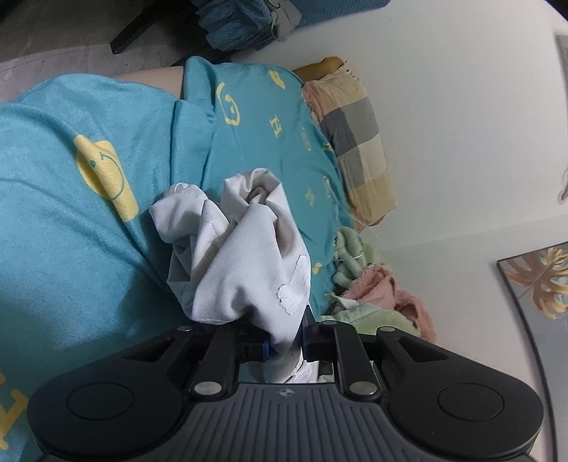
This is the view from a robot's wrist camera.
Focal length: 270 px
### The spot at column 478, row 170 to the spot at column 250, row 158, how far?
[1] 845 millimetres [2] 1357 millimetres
2

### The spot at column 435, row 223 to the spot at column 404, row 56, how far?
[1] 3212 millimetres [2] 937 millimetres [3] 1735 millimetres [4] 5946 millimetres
2

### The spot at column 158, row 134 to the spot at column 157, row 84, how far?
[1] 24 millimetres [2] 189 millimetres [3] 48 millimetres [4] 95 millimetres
4

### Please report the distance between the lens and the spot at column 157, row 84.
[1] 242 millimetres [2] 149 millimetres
1

